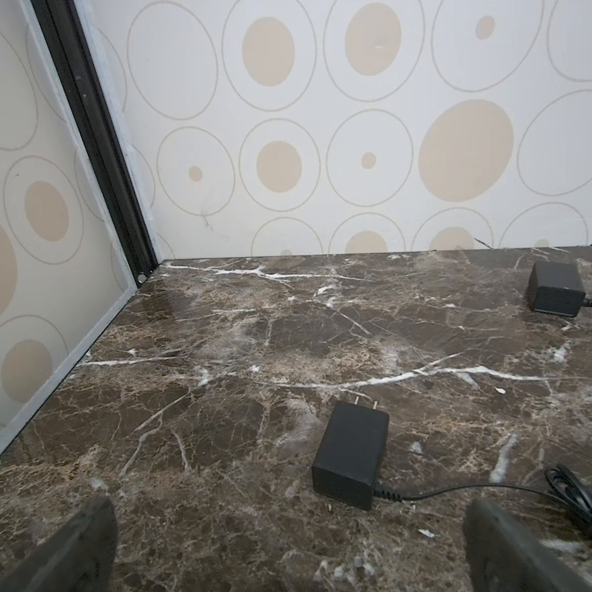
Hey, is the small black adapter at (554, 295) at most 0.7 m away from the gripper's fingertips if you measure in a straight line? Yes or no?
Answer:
Yes
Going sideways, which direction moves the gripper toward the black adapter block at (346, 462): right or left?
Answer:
right
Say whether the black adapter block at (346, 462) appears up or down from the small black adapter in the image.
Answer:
down
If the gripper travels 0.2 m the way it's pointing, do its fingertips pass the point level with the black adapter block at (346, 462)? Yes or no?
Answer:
Yes
